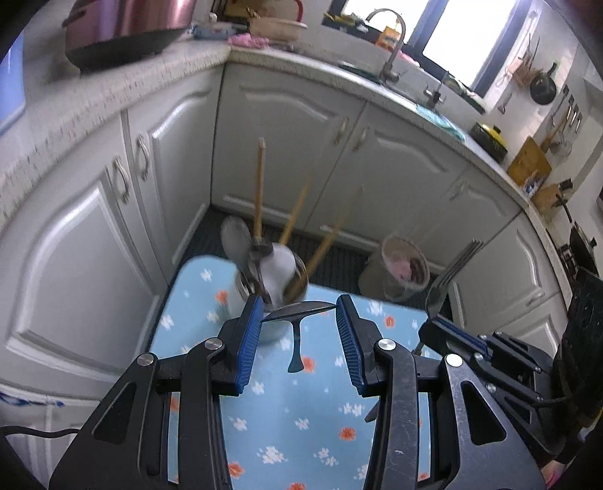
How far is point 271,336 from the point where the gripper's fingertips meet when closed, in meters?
0.20

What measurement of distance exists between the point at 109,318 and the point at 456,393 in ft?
1.89

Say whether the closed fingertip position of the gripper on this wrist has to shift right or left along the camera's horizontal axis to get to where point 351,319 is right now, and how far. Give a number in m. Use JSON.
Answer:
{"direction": "right", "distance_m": 0.024}

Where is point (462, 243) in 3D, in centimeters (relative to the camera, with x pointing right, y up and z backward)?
(85.1, 1.5, -99.0)

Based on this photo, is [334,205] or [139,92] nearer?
[139,92]

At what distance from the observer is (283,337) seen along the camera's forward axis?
1.136 feet

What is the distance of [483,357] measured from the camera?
3.97 inches

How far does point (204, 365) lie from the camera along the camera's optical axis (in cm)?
6.7

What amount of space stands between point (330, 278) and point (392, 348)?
3.295ft

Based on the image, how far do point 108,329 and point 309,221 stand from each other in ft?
2.90

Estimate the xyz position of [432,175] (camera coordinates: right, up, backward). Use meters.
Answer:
(0.507, 0.268, -0.742)

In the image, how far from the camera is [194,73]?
1.319ft

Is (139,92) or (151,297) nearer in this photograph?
(139,92)

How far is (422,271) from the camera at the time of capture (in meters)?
0.93

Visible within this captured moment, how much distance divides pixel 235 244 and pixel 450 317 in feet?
4.36

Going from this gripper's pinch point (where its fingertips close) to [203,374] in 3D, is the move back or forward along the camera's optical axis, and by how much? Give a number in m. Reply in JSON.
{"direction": "back", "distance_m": 0.067}

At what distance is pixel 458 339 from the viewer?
11.9 centimetres

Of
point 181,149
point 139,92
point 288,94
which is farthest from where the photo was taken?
point 288,94

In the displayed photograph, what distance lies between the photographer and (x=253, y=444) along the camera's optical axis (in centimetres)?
23.5

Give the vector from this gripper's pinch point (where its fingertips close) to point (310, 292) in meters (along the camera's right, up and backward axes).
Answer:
(0.022, -0.047, -0.278)

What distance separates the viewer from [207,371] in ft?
0.21

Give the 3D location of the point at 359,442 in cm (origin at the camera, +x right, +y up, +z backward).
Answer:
(10.0, -31.7, -26.8)

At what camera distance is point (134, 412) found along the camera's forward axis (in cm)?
4.2

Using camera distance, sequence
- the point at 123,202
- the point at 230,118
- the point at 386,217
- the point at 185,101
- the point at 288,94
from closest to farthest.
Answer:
the point at 123,202 < the point at 185,101 < the point at 288,94 < the point at 230,118 < the point at 386,217

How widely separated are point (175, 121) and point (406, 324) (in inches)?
27.35

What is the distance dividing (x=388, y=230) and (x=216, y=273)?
851mm

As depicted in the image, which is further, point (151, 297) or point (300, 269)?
point (151, 297)
